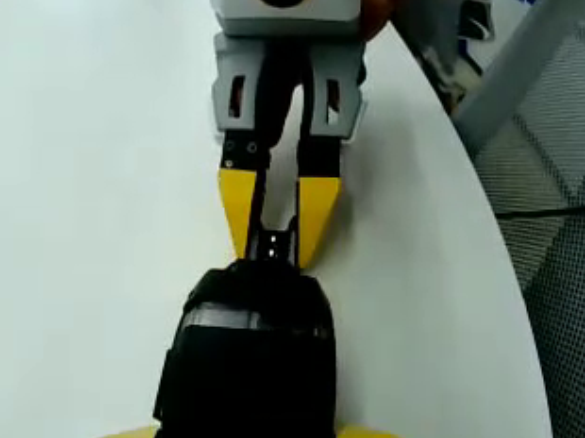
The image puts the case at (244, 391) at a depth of 8 cm.
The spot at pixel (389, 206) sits 26 cm from the camera.
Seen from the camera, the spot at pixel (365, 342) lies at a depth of 19 cm.
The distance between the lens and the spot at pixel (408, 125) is 34 cm.
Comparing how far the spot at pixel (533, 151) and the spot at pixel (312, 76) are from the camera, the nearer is the spot at pixel (312, 76).
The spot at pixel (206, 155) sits 28 cm from the camera.
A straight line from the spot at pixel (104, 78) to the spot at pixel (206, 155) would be 20 cm long.
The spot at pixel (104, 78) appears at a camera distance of 38 cm.
